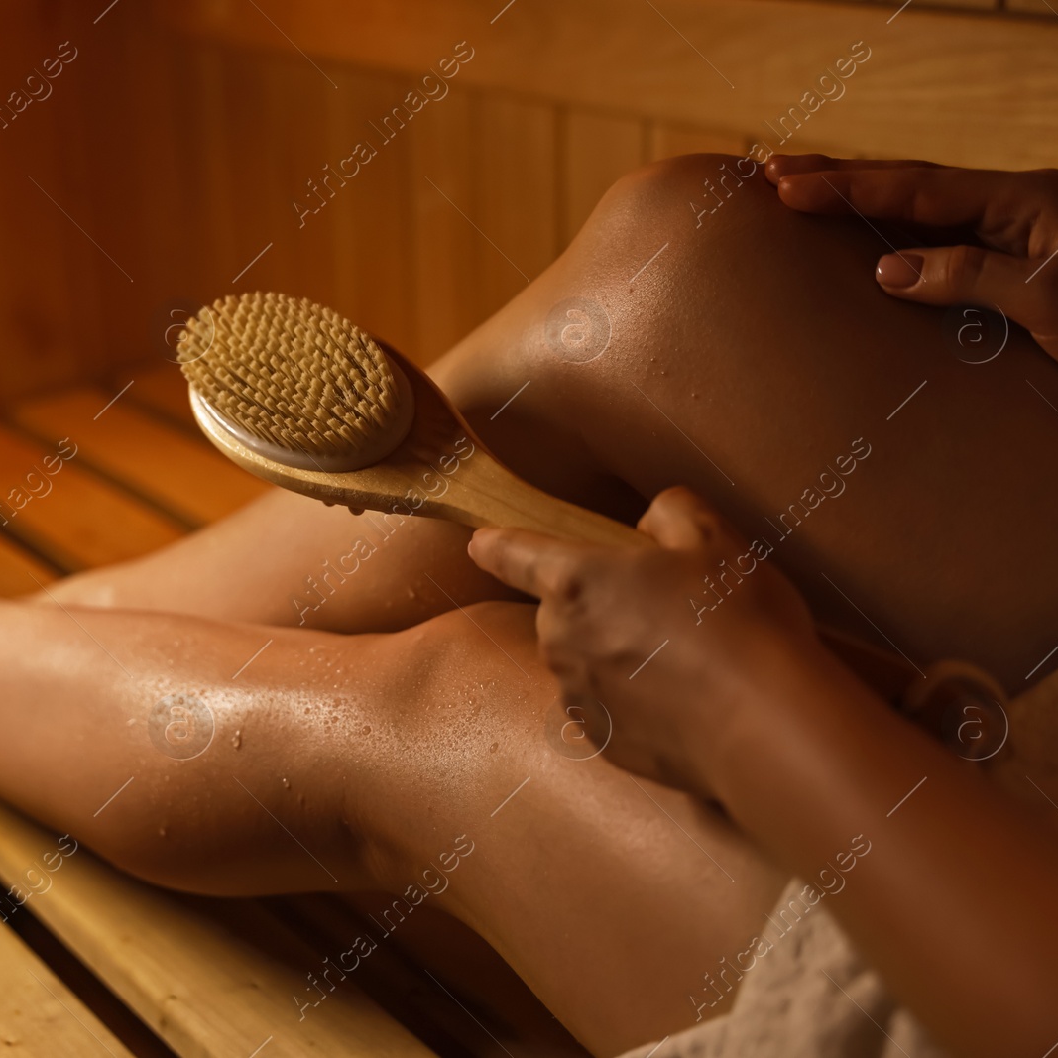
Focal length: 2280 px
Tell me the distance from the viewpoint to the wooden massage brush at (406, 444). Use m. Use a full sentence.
Looking through the camera, the wooden massage brush at (406, 444) is about 0.907 meters away.
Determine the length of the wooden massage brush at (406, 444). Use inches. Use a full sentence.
At full length, the wooden massage brush at (406, 444) measures close to 14.2 inches.
